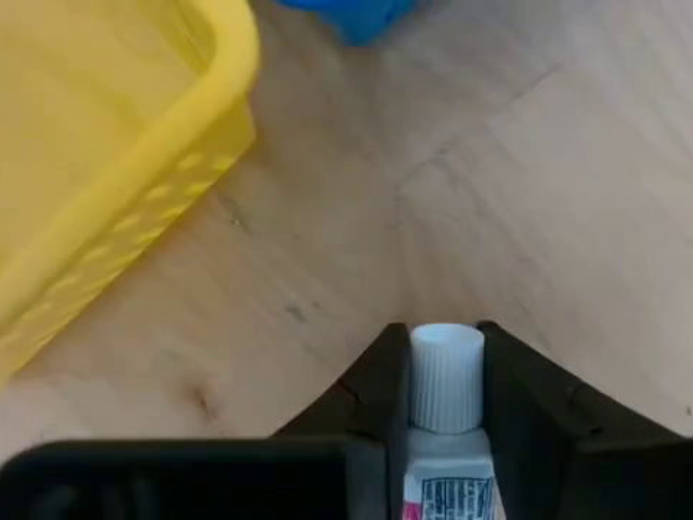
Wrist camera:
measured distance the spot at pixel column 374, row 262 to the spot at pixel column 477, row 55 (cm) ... 5.3
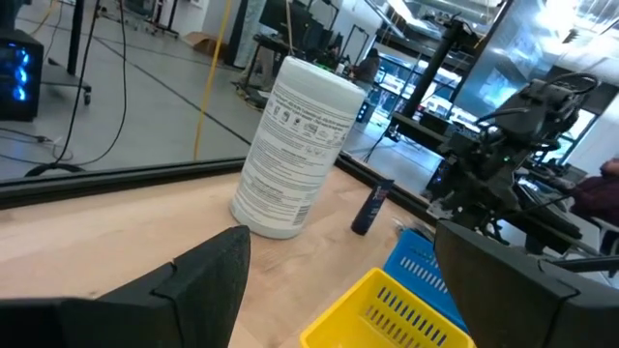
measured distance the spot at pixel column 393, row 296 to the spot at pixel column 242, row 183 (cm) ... 22.2
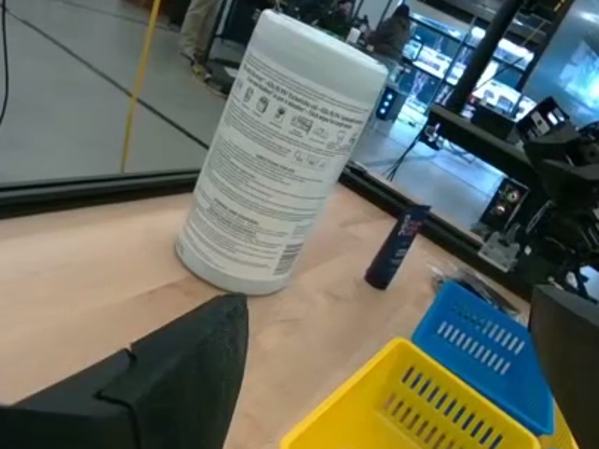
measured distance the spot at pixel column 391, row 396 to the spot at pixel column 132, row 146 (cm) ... 262.8
